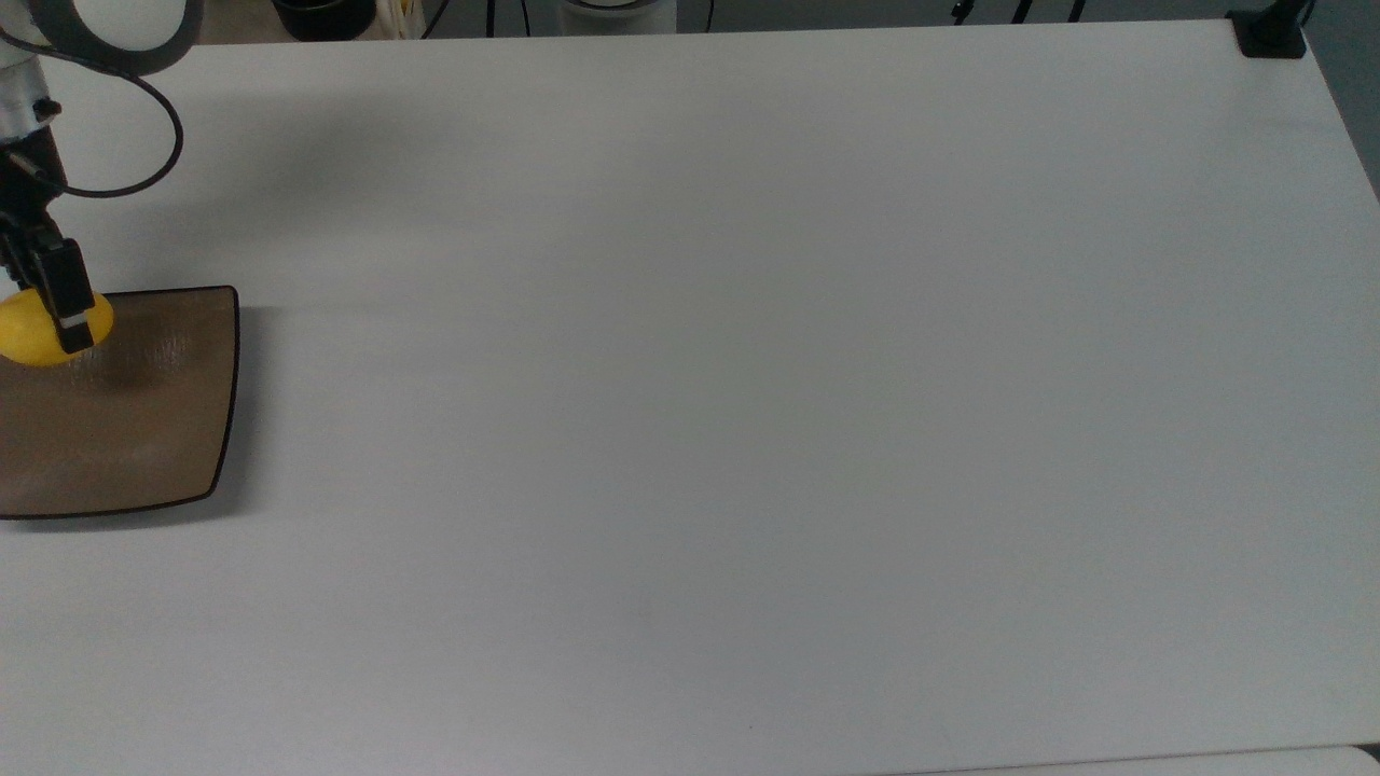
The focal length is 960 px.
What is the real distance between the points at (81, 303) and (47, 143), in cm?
11.9
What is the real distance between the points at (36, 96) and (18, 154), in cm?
4.3
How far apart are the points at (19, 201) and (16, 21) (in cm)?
12.5
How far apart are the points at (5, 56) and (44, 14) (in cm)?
8.4
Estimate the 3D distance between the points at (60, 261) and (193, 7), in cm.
21.9
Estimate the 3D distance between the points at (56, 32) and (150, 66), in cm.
5.5
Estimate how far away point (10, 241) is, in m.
0.721
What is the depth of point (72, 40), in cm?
60.8
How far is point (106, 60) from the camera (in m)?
0.622
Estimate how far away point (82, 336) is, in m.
0.768
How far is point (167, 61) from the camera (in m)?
0.651
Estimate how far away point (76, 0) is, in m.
0.590
